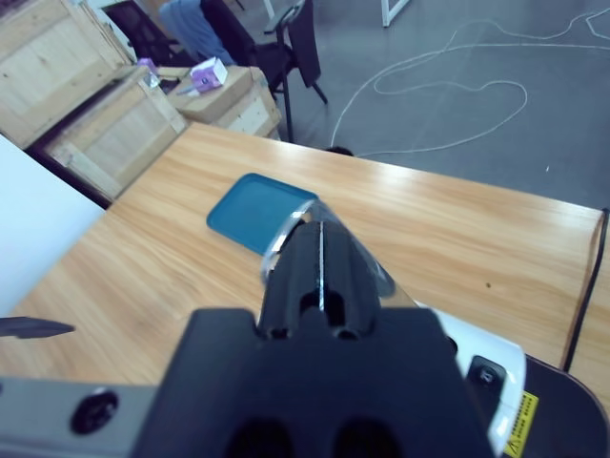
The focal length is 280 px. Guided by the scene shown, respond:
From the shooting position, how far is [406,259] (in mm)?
469

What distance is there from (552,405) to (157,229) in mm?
744

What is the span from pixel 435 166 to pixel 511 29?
145.8 centimetres

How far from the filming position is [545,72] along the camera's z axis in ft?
5.52

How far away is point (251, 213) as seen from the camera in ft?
2.05

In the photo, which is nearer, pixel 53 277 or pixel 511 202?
pixel 511 202

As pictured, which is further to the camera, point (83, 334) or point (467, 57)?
point (467, 57)

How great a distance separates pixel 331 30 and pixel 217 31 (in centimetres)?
176.4

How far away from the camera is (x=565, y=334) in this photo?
0.35 meters

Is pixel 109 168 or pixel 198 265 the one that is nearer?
pixel 198 265

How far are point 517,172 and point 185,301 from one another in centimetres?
156.9

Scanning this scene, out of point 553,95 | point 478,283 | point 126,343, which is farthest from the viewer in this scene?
point 553,95

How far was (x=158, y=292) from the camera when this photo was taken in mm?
576

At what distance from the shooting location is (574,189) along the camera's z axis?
1255mm

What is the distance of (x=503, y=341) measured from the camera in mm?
197

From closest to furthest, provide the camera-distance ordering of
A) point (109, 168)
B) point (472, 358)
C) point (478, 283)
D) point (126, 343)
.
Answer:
point (472, 358) → point (478, 283) → point (126, 343) → point (109, 168)

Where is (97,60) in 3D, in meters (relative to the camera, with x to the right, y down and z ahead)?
(-0.591, -0.499, 0.759)

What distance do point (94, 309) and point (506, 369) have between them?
0.73 meters

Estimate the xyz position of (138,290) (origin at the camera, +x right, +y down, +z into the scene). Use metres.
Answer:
(-0.367, 0.102, 0.595)

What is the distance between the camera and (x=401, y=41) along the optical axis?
228.9 cm

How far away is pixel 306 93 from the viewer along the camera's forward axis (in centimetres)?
225.5

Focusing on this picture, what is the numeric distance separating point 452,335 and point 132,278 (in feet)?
2.13

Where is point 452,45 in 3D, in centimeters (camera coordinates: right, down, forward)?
(103.4, -146.0, 207.6)
